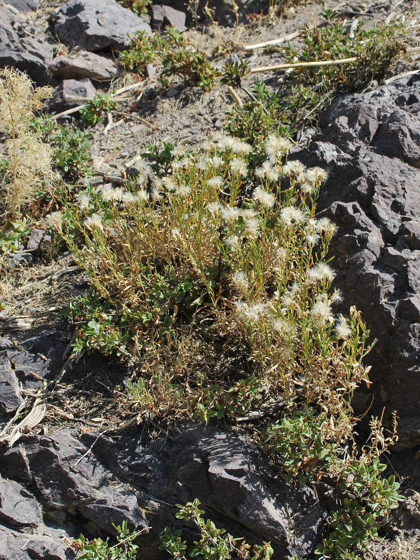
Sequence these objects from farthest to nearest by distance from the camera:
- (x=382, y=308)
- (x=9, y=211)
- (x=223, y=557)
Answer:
(x=9, y=211) → (x=382, y=308) → (x=223, y=557)

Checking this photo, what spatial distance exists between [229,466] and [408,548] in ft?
3.76

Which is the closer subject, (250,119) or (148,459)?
(148,459)

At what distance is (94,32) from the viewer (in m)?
7.26

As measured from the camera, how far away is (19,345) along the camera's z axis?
3.79m

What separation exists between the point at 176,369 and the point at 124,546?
1111 mm

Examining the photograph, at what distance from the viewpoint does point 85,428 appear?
3361 millimetres

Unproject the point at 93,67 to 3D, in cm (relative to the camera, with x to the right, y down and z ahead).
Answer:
(-162, -294, 692)

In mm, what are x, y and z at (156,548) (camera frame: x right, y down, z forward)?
(-326, 1637, 3041)

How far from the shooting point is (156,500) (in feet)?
10.2

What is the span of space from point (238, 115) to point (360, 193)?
70.9 inches

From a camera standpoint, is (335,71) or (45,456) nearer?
(45,456)

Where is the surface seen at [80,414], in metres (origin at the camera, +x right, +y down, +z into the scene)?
(-0.90, 0.93, 3.45)

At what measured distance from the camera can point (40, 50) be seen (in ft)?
23.3

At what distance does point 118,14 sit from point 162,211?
192 inches

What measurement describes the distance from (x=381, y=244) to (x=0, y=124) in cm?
354

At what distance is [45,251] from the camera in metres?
4.79

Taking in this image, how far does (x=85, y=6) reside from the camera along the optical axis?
770 centimetres

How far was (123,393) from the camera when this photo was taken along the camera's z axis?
3.50m

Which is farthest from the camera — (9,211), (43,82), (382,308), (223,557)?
(43,82)

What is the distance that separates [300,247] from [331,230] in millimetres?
385

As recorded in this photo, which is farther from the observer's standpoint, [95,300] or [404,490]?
[95,300]

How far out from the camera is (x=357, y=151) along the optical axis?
4246mm
